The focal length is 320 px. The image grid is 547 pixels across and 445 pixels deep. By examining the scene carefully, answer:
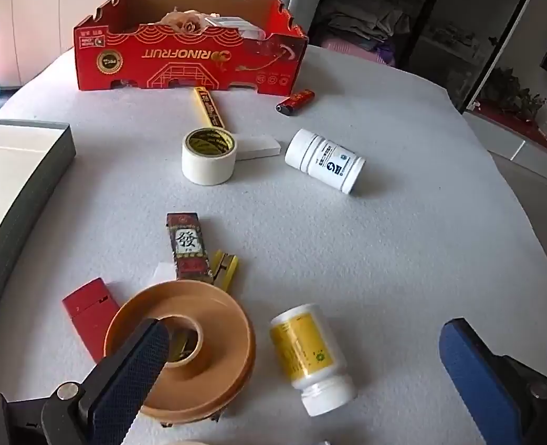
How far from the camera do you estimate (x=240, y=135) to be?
32.4cm

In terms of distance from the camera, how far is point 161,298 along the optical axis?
16.6cm

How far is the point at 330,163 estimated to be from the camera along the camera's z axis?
26.3cm

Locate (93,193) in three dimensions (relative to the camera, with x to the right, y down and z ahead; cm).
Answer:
(-15.5, -2.6, 24.7)

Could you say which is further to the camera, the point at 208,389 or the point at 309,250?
the point at 309,250

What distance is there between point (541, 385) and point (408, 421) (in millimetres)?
130

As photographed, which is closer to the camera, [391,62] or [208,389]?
[208,389]

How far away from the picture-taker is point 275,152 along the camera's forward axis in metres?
0.304

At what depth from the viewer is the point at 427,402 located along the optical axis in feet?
0.542

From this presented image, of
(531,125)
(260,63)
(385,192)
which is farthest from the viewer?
(531,125)

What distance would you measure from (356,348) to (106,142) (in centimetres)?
29.7

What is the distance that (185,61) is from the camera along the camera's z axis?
33.9cm

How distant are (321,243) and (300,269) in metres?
0.031

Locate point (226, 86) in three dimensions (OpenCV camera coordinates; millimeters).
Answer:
(-61, -167, 373)

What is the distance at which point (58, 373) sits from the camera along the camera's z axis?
0.147 metres

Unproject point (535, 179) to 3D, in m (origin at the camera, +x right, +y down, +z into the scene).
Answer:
(1.674, -0.289, 1.559)

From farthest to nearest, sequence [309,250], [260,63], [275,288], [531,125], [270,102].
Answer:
[531,125]
[270,102]
[260,63]
[309,250]
[275,288]

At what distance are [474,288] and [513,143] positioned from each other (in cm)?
182.8

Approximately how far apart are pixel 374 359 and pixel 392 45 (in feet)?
3.670

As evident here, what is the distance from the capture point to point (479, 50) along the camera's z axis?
1.185 meters

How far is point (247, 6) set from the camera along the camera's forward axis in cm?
48.0

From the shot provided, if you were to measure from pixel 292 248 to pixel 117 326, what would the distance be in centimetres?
13.5

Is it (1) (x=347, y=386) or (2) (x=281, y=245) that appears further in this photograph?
(2) (x=281, y=245)
